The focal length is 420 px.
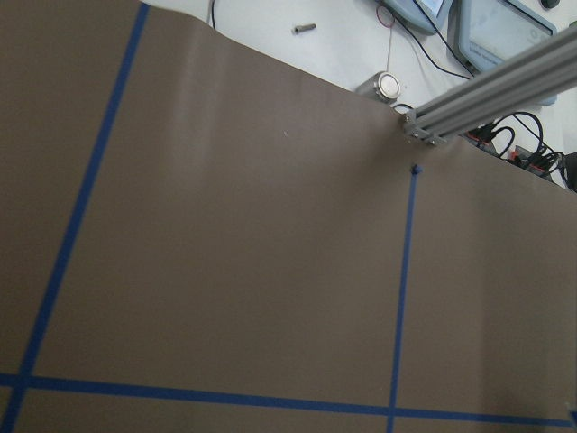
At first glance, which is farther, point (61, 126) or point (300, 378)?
point (300, 378)

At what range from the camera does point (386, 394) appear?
0.52 meters

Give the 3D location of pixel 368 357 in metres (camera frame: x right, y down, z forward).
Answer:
(0.096, 0.169, 0.511)

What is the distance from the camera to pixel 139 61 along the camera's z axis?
440 mm

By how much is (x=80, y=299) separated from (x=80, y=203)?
88mm

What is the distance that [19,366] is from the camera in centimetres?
35.1

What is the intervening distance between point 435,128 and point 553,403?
0.47m

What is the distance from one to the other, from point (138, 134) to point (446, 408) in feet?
1.67

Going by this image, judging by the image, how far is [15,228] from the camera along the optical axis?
0.37 metres

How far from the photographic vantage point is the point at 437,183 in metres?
0.61

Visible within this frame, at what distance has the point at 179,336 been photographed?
41.5 cm

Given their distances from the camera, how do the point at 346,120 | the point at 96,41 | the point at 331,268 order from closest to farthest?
the point at 96,41
the point at 331,268
the point at 346,120

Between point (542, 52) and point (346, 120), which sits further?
point (346, 120)

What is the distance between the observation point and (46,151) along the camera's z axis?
387 mm

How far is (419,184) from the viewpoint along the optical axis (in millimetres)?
597

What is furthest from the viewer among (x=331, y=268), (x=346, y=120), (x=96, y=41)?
(x=346, y=120)

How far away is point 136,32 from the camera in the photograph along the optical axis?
444mm

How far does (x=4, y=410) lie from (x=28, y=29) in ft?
1.13

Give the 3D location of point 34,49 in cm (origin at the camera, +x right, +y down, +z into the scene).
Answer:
(-24.2, -16.2, 39.7)

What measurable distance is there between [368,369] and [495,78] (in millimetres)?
371

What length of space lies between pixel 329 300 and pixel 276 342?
0.08 m

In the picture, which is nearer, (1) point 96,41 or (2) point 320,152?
(1) point 96,41

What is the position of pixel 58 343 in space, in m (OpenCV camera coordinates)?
(-0.202, 0.109, 0.367)
